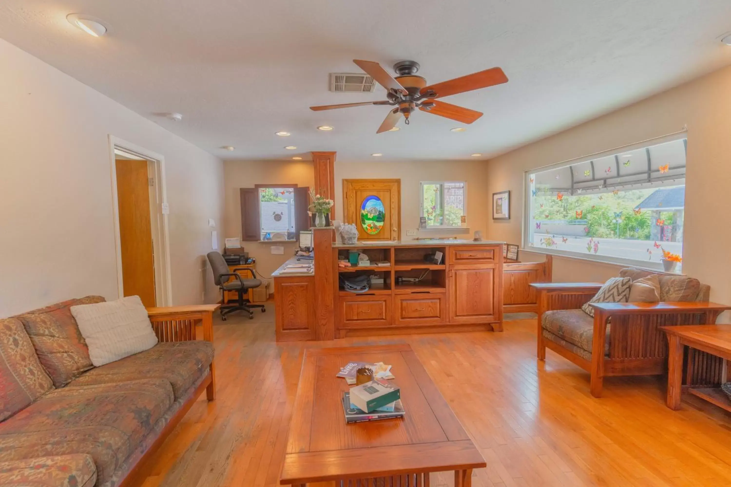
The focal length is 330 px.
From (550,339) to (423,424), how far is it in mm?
2126

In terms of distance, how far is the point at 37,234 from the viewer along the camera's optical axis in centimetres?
208

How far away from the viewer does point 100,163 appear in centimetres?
266

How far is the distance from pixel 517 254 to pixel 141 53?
5.00 meters

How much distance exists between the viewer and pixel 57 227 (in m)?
2.23

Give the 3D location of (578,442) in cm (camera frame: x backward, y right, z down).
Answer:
(-194, 127, 118)

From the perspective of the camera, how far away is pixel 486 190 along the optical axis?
6383 mm

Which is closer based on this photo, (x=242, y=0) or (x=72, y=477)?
(x=72, y=477)

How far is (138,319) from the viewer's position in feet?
7.39

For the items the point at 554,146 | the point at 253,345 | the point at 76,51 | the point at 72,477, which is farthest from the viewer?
the point at 554,146

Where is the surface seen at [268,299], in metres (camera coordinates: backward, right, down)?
(-5.74, -1.70, 0.99)

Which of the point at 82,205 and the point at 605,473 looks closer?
the point at 605,473

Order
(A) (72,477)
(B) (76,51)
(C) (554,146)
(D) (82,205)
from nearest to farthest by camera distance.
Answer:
(A) (72,477)
(B) (76,51)
(D) (82,205)
(C) (554,146)

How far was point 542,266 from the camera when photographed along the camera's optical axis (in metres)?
4.41

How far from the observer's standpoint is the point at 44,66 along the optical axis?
2.16 m

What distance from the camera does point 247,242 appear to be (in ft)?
19.4

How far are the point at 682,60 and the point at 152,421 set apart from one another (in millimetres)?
4012

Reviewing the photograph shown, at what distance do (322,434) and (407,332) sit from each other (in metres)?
2.63

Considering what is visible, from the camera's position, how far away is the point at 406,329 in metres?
3.89

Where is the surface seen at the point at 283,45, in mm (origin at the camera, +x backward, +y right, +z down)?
(-2033, -510, -1235)

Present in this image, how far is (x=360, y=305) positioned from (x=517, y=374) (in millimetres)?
1715

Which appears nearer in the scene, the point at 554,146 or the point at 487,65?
the point at 487,65

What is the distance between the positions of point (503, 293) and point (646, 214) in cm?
175
